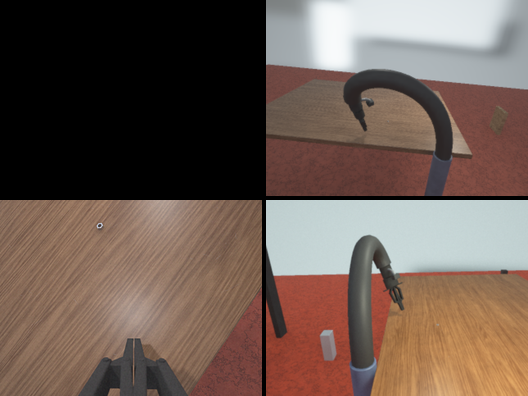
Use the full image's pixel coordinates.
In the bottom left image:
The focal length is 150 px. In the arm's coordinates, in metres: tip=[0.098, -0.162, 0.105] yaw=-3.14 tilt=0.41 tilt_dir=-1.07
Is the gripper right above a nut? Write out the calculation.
Nut: at (99, 225)
Going straight down, the gripper lands at: (138, 344)
Offset right in the image ≈ -0.066 m
Offset up in the image ≈ 0.188 m
Image right, in the arm's axes = (cos(yaw), sin(yaw)) = (cos(-3.14), sin(-3.14)) = (-1.000, -0.002)
Image up, in the arm's axes = (-sin(yaw), cos(yaw)) = (0.002, -1.000)
Move = offset right × image right + offset up × image up = -0.066 × (-1.000, -0.002) + 0.188 × (0.002, -1.000) = (0.066, -0.188) m
Target = tip + move = (0.098, -0.162) + (0.066, -0.188) = (0.164, -0.350) m
Length of the move = √(0.066² + (-0.188)²) = 0.199 m
Lined up (within 0.02 m)? 0.199 ≥ 0.02, so no
